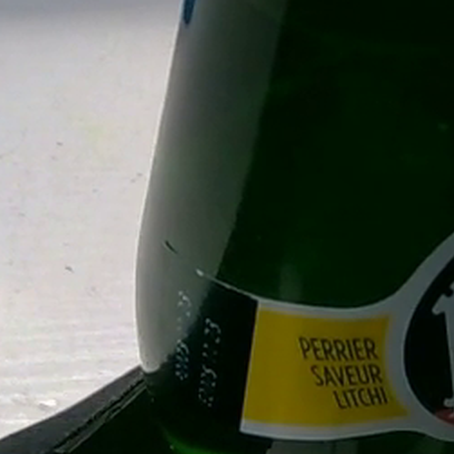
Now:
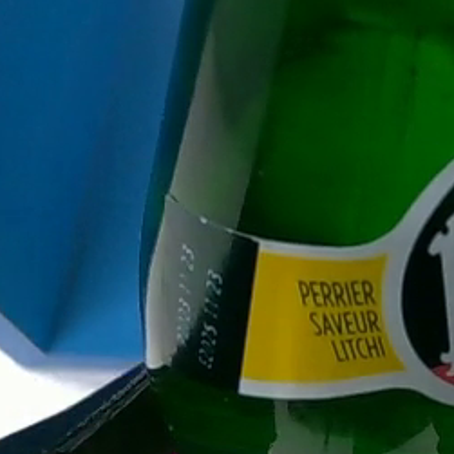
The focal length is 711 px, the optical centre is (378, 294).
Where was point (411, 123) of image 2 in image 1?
moved
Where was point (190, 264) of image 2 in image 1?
moved
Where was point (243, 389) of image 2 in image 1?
moved
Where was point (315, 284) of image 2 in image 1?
moved
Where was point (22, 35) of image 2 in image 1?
out of view
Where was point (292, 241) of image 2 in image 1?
moved
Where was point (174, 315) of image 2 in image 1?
moved
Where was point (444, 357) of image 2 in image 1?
moved
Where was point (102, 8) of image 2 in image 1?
out of view
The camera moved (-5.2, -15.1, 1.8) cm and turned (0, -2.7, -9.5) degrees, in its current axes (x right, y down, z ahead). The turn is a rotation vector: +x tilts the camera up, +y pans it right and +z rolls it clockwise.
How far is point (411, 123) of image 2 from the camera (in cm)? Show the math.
In image 1: it moved, so can't triangulate
Depth by eye ≈ 7.5 cm
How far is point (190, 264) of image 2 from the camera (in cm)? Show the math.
In image 1: it moved, so can't triangulate
Depth by eye ≈ 9.3 cm
